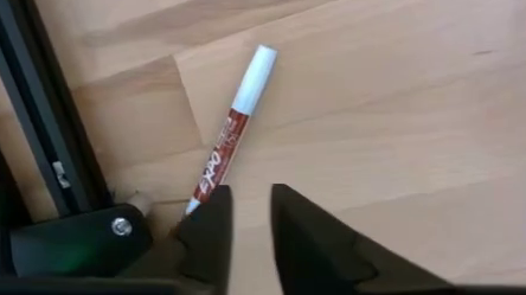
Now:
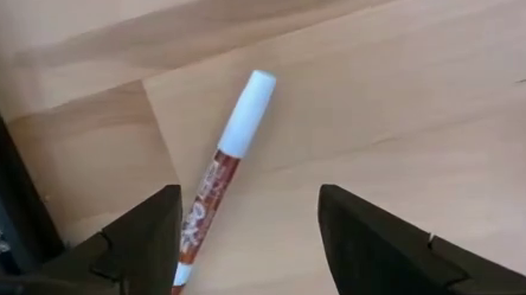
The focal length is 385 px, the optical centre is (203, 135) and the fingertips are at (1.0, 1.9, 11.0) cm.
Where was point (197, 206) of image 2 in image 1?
[214, 154]
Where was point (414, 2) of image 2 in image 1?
out of view
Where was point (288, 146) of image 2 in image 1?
[288, 106]
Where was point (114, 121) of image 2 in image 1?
[151, 87]
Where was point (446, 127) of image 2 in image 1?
[415, 92]
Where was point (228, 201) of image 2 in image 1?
[240, 151]
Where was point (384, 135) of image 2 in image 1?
[365, 99]
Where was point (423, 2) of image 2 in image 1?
out of view
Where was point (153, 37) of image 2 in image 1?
[182, 22]
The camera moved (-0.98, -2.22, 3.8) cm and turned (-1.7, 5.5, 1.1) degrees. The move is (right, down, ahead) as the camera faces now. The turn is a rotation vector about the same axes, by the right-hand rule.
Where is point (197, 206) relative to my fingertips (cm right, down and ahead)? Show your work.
Match in image 1: (214, 154)
Lens distortion: small
With the camera's turn undone = (214, 154) rotated by (1.7, -5.5, -1.1) degrees = (177, 143)
Parallax in y = 143 − 206 = -63 px
Pixels from centre = 143 − 135 = 8 px
Depth = (focal length × move down − pixels from centre × move ahead) / parallax = (385 × (-2.22) − 8 × 3.8) / (-63) = (-854.7 − 30.4) / (-63) = -885.1 / (-63) = 14.0 cm
Right of the camera = (x − centre x) × depth / focal length = (197 − 203) × 14.0 / 385 = -0.2 cm
Down from the camera = (y − centre y) × depth / focal length = (206 − 135) × 14.0 / 385 = 2.6 cm
From the fingertips = (right, down, depth) − fingertips = (-0.2, 2.6, 14.0) − (1.0, 1.9, 11.0) = (-1.2, 0.7, 3.0) cm
Would closing now pinch that exact spot? no
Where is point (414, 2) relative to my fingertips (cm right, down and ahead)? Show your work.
Match in image 1: out of view, so can't triangulate
Estimated depth ≈ 12.0 cm
Right of the camera = (x − centre x) × depth / focal length = (414 − 203) × 12.0 / 385 = 6.6 cm
Down from the camera = (y − centre y) × depth / focal length = (2 − 135) × 12.0 / 385 = -4.1 cm
From the fingertips = (right, down, depth) − fingertips = (6.6, -4.1, 12.0) − (1.0, 1.9, 11.0) = (5.6, -6.0, 1.0) cm
Would closing now pinch that exact spot? no
